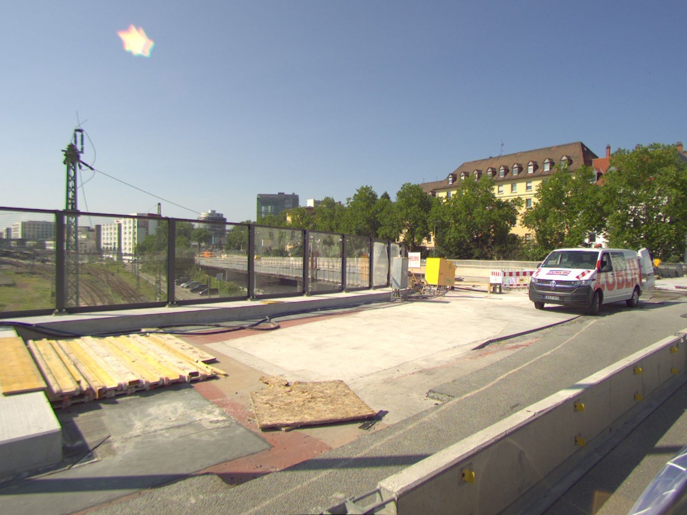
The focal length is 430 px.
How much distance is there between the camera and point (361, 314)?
35.1 feet

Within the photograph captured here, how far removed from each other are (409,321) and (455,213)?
6746 centimetres

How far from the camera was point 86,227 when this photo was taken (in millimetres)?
7977

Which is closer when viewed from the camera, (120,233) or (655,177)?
(120,233)

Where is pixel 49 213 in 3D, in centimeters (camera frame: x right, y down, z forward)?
(-525, -77, 755)

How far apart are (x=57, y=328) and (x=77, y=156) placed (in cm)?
1356

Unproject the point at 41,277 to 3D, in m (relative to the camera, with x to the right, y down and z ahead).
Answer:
(-5.41, 0.34, 7.55)

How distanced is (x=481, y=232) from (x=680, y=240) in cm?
2732

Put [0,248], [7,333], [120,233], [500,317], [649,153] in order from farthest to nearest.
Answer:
[649,153] > [500,317] > [120,233] > [0,248] > [7,333]

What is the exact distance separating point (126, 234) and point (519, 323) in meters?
9.07

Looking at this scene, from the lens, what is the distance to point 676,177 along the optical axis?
49.5 metres

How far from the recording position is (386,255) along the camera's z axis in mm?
16952

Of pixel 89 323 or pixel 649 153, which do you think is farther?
pixel 649 153

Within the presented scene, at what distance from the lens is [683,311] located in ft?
40.4

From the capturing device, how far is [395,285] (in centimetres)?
1431

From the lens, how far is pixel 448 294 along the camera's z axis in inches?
705

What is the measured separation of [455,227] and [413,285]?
59987mm

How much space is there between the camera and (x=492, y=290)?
21226mm

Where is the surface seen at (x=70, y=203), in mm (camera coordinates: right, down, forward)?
(-11178, -2123, 17287)

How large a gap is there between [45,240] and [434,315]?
8600mm

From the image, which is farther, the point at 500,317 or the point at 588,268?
the point at 588,268

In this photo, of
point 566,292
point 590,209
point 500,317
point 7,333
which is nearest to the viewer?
point 7,333

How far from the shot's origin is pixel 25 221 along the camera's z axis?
7337mm
